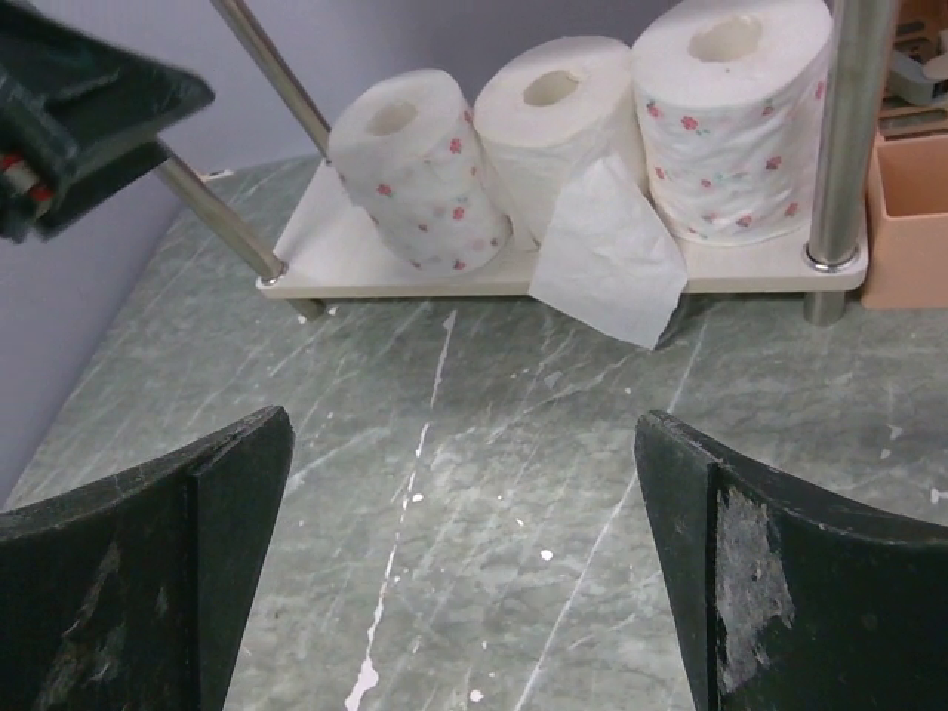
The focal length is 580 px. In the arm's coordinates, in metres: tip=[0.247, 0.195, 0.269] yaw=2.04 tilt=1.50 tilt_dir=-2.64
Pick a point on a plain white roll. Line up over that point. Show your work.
Plain white roll: pixel (554, 110)
Where the gripper would land: (649, 610)
Error right in the picture ≈ 0.010 m (measured parallel to the ground, though from here the point appears left of the landing spot)
Error up in the picture ≈ 0.262 m
Picture right, in the arm's axes = (cos(yaw), sin(yaw)) = (cos(2.04), sin(2.04)) = (-0.452, 0.892)
Picture up, in the arm's axes = (-sin(yaw), cos(yaw)) = (-0.892, -0.452)
Move = error right × picture right + error up × picture up = 0.010 × (-0.452, 0.892) + 0.262 × (-0.892, -0.452) = (-0.238, -0.110) m
Target = tip + move = (0.247, 0.195) + (-0.238, -0.110) = (0.009, 0.085) m
Distance to move = √((-0.238)² + (-0.110)²) = 0.262 m
Lined up before moving (within 0.02 m)? 0.262 ≥ 0.02, so no
